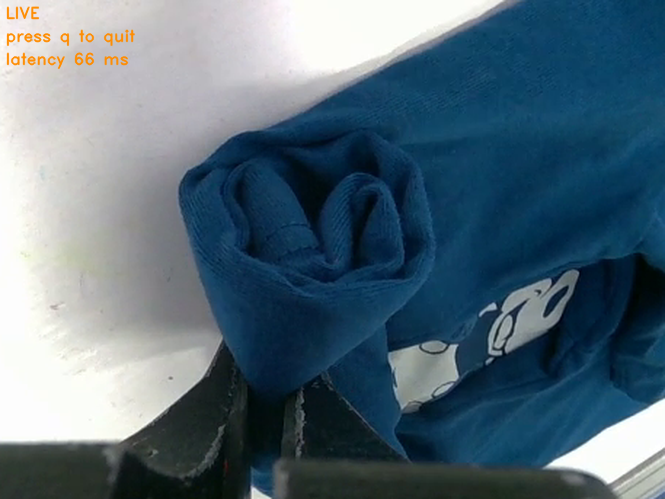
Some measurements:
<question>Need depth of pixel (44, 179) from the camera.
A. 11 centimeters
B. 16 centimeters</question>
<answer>A</answer>
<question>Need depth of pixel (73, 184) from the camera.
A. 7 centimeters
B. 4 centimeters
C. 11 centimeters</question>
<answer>C</answer>
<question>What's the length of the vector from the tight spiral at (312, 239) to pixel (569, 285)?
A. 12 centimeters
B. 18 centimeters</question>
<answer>A</answer>
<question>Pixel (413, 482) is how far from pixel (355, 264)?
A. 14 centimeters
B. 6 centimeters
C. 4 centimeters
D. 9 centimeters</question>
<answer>D</answer>
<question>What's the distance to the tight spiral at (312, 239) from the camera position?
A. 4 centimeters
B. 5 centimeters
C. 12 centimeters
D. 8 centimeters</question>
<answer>C</answer>
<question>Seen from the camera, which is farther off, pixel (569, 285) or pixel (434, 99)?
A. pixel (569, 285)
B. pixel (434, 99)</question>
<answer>A</answer>
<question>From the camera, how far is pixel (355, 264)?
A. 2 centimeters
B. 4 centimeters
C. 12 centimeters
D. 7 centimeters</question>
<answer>C</answer>
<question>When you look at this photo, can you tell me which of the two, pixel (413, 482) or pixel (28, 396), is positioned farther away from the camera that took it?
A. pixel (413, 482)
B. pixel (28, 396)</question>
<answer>B</answer>
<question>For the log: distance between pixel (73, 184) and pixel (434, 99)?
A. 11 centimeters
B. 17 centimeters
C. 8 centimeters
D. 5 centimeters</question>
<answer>C</answer>
